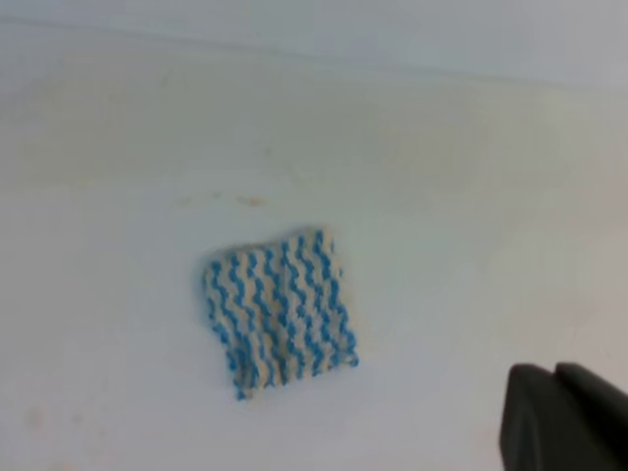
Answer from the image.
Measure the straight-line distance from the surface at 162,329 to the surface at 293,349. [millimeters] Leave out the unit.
95
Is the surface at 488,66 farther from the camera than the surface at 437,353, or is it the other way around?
surface at 488,66
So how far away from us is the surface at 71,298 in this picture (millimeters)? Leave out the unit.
431
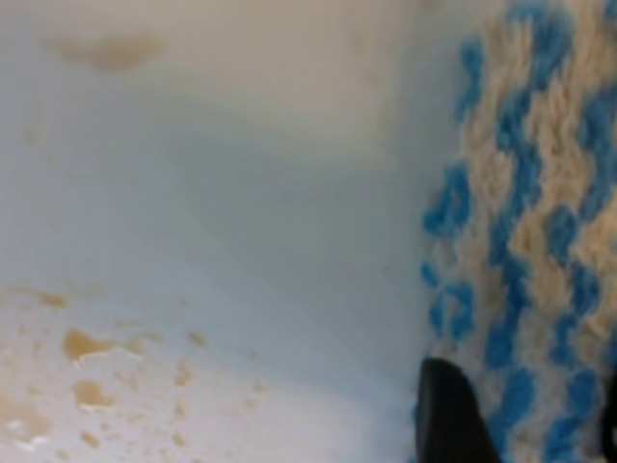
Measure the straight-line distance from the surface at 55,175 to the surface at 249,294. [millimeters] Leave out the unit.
49
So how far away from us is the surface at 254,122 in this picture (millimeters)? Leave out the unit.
119
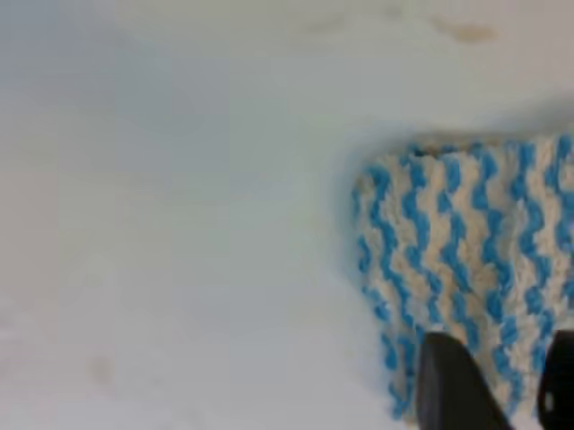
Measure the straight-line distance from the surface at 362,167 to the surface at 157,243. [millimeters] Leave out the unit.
100
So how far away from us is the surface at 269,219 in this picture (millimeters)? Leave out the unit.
243
